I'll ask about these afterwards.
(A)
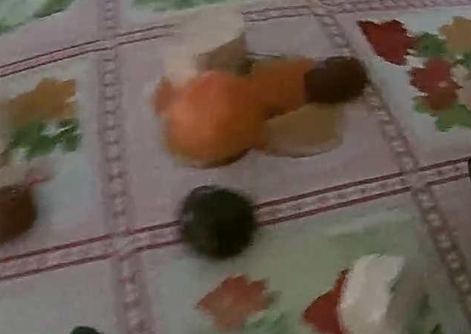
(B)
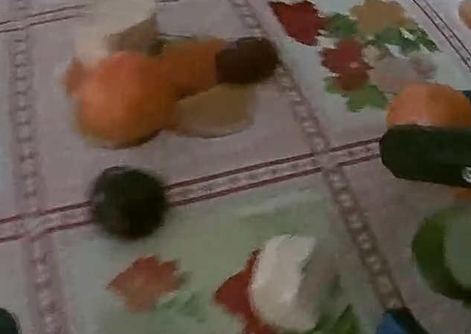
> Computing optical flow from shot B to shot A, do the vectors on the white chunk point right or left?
right
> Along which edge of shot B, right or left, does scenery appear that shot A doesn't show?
right
